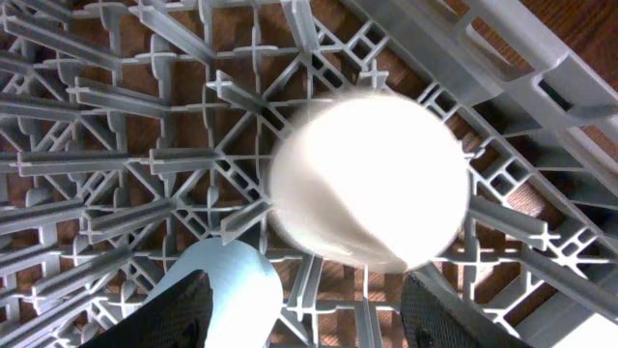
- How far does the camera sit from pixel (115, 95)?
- 18.3 centimeters
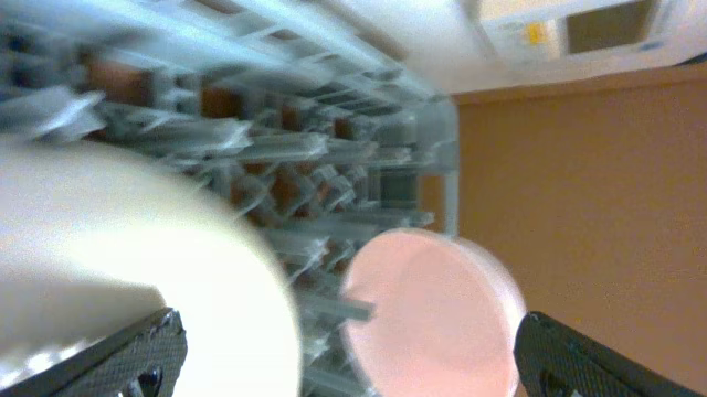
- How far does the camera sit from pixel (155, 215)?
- 10.5 centimeters
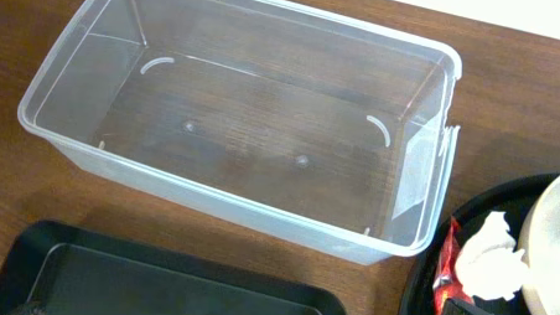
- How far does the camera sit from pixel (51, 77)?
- 31.4 centimeters
